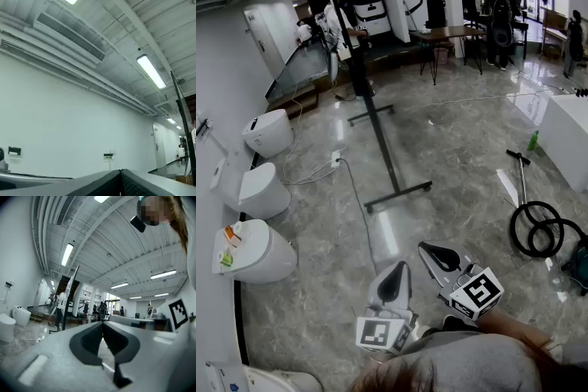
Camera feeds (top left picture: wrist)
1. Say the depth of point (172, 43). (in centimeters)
The camera is 162.0 cm from point (172, 43).
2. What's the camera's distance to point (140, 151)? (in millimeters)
That's 2816 mm.
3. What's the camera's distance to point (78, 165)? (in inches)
Roughly 64.6 in.
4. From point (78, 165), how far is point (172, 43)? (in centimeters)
Best guess: 267.6 cm.
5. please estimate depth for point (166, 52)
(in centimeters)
The camera is 181.7 cm from point (166, 52).
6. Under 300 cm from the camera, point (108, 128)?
yes
